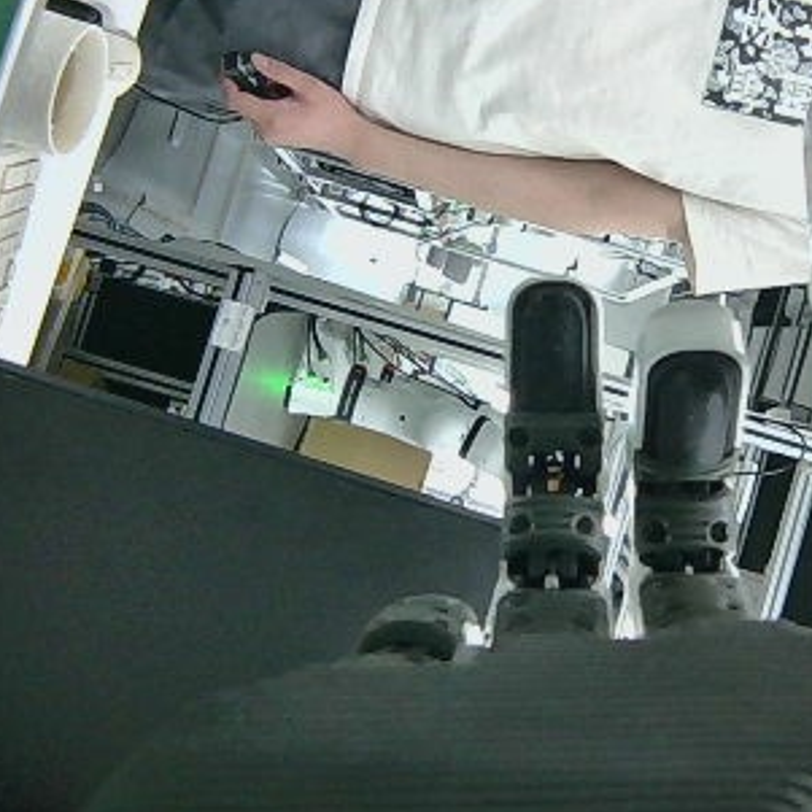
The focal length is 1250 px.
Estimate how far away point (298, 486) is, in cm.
53.7
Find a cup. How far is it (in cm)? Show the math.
Location: (79, 66)
Edge pixels: (45, 152), (92, 26)
Apparent size = √((92 - 45)² + (152 - 26)²) = 134 px
Actual size ≈ 8.6 cm
Distance from the camera = focal length · actual size / apparent size = 1250 · 8.6 / 134 = 80.2 cm
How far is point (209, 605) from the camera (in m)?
0.556
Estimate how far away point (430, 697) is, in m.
0.091
